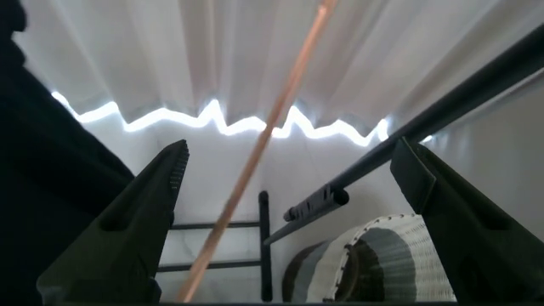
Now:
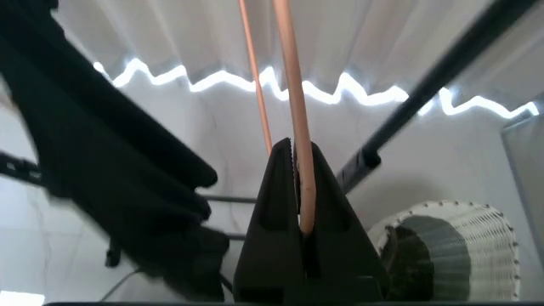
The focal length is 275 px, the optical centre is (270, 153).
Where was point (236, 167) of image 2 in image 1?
[186, 194]
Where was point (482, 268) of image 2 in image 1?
[424, 269]
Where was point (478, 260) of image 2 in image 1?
[421, 263]
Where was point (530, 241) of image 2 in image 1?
hidden
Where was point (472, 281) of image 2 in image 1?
[417, 282]
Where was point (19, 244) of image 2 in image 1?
out of view
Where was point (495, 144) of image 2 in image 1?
hidden
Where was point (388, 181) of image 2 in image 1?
hidden
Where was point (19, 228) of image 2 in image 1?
out of view
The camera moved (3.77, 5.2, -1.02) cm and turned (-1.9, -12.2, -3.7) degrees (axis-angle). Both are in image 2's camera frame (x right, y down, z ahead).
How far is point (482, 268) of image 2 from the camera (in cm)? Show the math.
Same point in image 1: (424, 269)
Lens distortion: small
Corrected for the turn = (424, 269) rotated by (1.9, 12.2, 3.7) degrees = (500, 289)
Parallax in y = 289 - 268 = 21 px
Pixels from centre = 289 - 153 = 136 px
Depth = (focal length * move down - pixels from centre * move ahead) / parallax = (275 * 5.2 - 136 * (-1.02)) / 21 = (1430 - (-138.72)) / 21 = 1568.72 / 21 = 74.7 cm
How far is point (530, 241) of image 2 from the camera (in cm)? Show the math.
Same point in image 1: hidden, so can't triangulate
Depth by eye ≈ 110.6 cm
